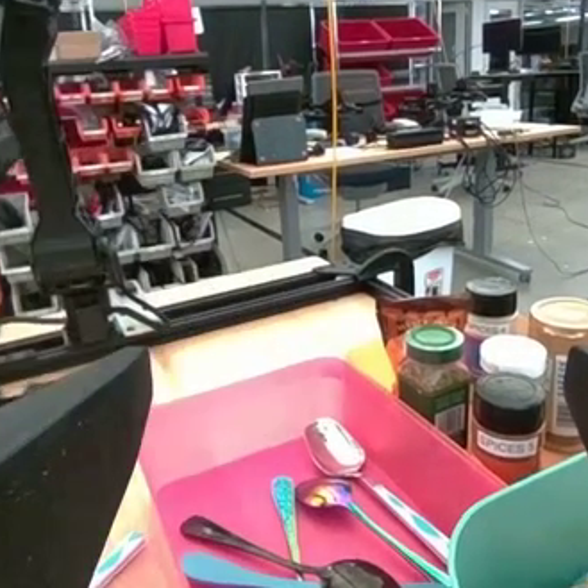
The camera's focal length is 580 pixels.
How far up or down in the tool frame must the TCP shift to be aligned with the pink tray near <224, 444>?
Down 25 cm
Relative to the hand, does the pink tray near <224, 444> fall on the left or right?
Left
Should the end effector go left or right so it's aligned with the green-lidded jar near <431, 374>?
Right
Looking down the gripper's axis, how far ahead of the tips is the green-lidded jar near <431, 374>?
28 cm
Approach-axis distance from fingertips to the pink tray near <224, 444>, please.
30 cm
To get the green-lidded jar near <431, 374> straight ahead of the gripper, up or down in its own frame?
Down
